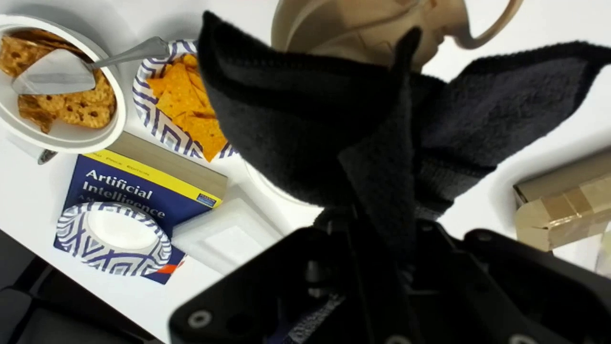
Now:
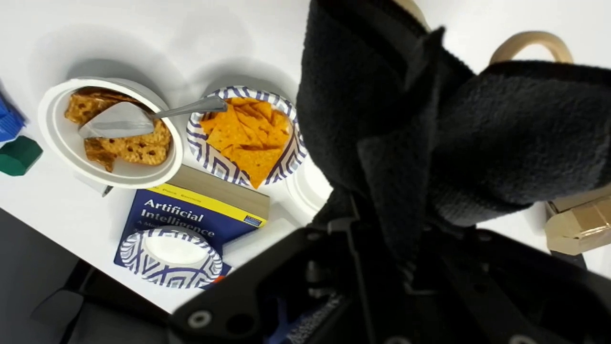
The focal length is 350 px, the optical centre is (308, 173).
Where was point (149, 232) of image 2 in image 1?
[88, 205]
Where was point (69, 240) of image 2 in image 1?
[7, 221]
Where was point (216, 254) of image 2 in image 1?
[164, 235]
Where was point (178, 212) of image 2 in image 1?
[124, 186]
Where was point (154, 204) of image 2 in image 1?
[97, 176]
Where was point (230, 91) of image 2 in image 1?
[179, 45]
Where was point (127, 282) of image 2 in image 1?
[72, 273]
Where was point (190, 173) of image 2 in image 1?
[137, 142]
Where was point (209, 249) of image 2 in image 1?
[155, 228]
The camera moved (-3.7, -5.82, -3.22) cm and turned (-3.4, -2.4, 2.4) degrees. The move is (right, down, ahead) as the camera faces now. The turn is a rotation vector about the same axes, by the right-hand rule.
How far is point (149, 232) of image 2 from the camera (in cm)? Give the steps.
Match in image 1: (88, 205)
Lens distortion: small
With the camera's turn undone = (88, 205) rotated by (3.4, 2.4, -2.4) degrees = (110, 192)
Disparity in y = 192 − 232 = -40 px
Pixels from centre = 192 − 173 = 19 px
Depth = (focal length × move down − pixels from centre × move ahead) / disparity = (350 × (-5.82) − 19 × (-3.22)) / (-40) = (-2037 − (-61.18)) / (-40) = -1975.82 / (-40) = 49.4 cm
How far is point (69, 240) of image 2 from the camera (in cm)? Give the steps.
Match in image 1: (7, 221)
Lens distortion: small
With the camera's turn undone = (7, 221) rotated by (3.4, 2.4, -2.4) degrees = (35, 210)
Disparity in x = 35 − 69 = -34 px
Pixels from centre = 35 − 308 = -273 px
Depth = (focal length × move right − pixels from centre × move ahead) / disparity = (350 × (-3.7) − (-273) × (-3.22)) / (-34) = (-1295 − 879.06) / (-34) = -2174.06 / (-34) = 63.9 cm
